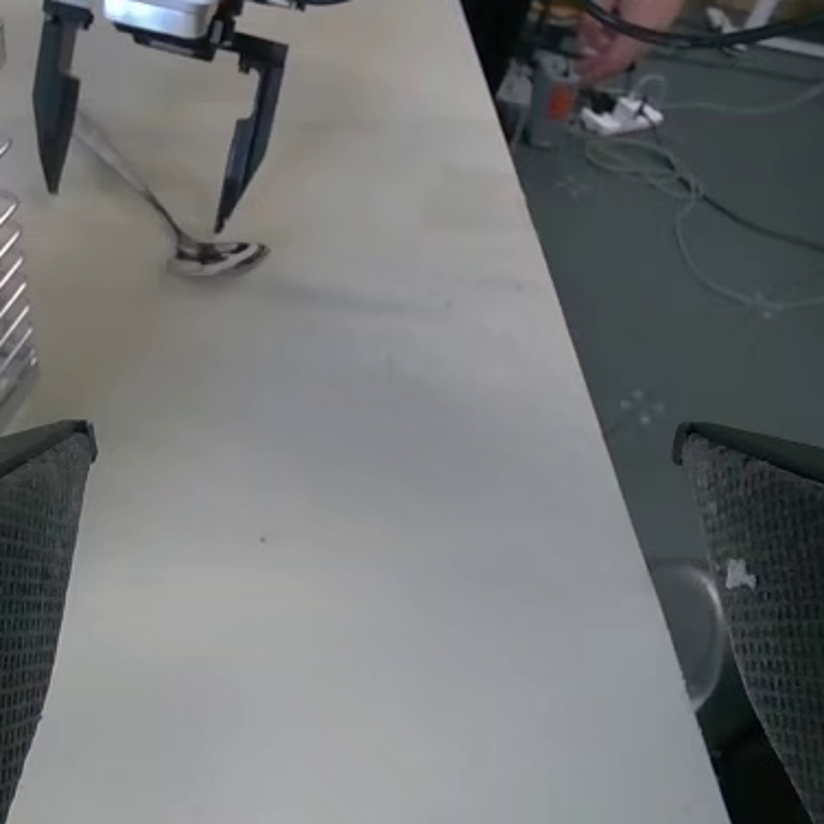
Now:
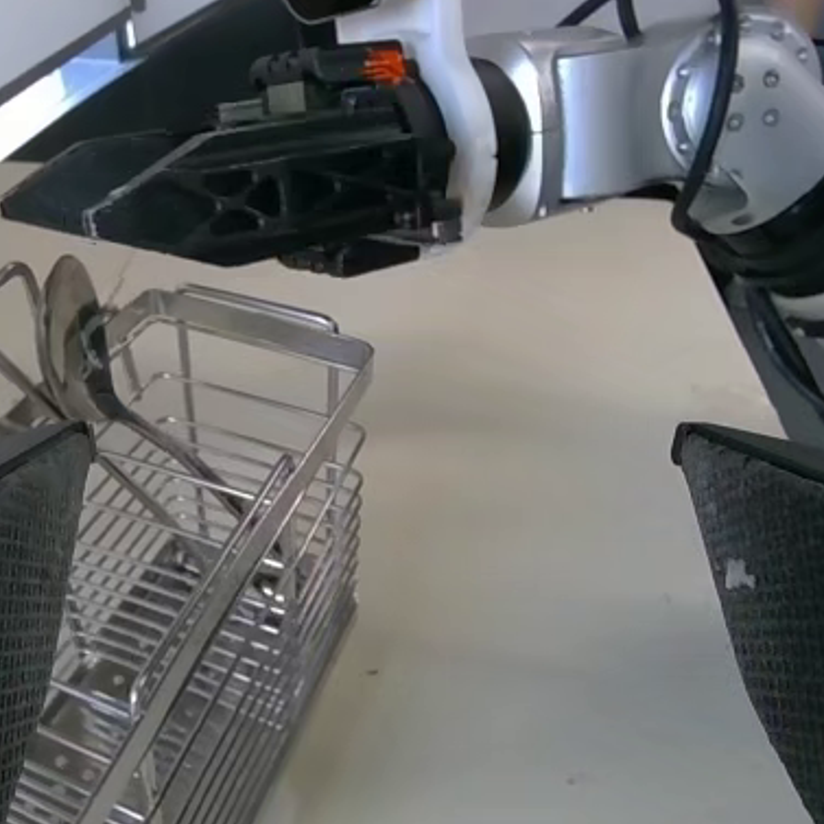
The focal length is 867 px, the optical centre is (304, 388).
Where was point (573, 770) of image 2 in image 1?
[268, 530]
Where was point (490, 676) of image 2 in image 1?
[193, 442]
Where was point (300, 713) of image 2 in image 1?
out of view
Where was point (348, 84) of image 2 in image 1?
out of view
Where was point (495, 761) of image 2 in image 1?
[186, 524]
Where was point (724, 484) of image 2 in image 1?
on the gripper
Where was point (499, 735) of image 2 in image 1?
[194, 499]
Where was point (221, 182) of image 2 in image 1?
out of view
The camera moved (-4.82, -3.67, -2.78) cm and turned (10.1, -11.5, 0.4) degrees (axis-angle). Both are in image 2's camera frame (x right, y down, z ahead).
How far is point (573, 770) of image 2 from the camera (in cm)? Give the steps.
In image 1: (268, 530)
Lens distortion: small
With the camera's turn undone = (268, 530) rotated by (-10.1, 11.5, -0.4) degrees = (448, 696)
Parallax in x = 448 − 573 = -125 px
Pixels from centre = 448 − 304 = 144 px
Depth = (focal length × move right − pixels from centre × move ahead) ÷ parallax = (867 × (-4.82) − 144 × (-2.78)) ÷ (-125) = (-4178.94 − (-400.32)) ÷ (-125) = -3778.62 ÷ (-125) = 30.2 cm
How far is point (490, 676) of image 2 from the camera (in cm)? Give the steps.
In image 1: (193, 442)
Lens distortion: small
With the camera's turn undone = (193, 442) rotated by (-10.1, 11.5, -0.4) degrees = (368, 599)
Parallax in x = 368 − 490 = -122 px
Pixels from centre = 368 − 304 = 64 px
Depth = (focal length × move right − pixels from centre × move ahead) ÷ parallax = (867 × (-4.82) − 64 × (-2.78)) ÷ (-122) = (-4178.94 − (-177.92)) ÷ (-122) = -4001.02 ÷ (-122) = 32.8 cm
